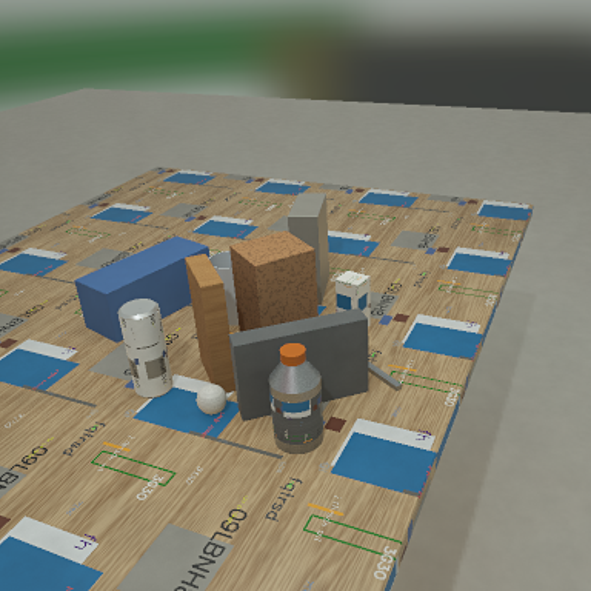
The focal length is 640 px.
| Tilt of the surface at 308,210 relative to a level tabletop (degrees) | 2 degrees |
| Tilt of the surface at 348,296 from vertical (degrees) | 0 degrees |
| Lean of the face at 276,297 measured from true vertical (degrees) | 0 degrees |
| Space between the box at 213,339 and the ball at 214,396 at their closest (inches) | 0.5in |
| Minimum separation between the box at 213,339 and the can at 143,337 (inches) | 2.0in |
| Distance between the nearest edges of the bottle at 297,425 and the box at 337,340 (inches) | 0.9in |
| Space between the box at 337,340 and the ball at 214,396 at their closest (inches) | 0.5in |
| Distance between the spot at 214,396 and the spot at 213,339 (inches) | 2.9in |
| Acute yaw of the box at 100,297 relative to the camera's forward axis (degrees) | 42 degrees |
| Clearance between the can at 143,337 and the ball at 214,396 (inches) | 2.4in |
